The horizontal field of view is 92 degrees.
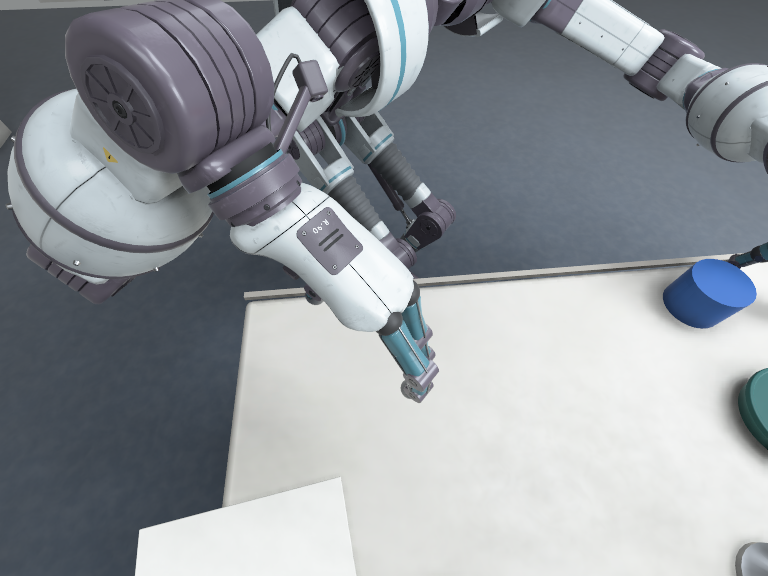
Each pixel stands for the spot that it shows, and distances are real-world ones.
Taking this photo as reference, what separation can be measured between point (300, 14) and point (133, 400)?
1.391 meters

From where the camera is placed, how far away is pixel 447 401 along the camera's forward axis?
23.69 inches

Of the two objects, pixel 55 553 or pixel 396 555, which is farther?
pixel 55 553

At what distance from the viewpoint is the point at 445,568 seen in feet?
1.592

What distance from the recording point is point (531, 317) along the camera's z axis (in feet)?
2.247

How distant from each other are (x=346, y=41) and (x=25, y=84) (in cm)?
319.3

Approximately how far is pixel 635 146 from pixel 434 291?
2108 mm

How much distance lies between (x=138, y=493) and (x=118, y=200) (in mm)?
1307

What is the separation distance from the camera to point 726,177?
6.486 ft

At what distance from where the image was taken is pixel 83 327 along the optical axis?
58.59 inches

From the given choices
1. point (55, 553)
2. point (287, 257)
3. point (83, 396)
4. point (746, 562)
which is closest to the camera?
point (287, 257)

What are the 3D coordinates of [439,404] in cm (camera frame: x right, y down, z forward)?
(9.0, 19.0, 59.9)

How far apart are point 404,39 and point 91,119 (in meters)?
0.408

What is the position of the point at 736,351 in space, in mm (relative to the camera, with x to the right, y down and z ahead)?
(623, 112, 650)

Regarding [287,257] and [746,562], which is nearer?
[287,257]

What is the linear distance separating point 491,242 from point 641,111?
1524 mm

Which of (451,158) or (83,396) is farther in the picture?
(451,158)

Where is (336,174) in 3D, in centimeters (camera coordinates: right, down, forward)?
(-12.8, -30.6, 99.1)

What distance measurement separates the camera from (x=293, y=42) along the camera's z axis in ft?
1.622

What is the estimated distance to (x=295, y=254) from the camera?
0.252 meters

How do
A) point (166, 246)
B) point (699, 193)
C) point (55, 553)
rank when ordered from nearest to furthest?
point (166, 246) < point (55, 553) < point (699, 193)

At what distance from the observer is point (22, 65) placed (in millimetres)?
2564

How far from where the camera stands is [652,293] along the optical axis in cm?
71.4
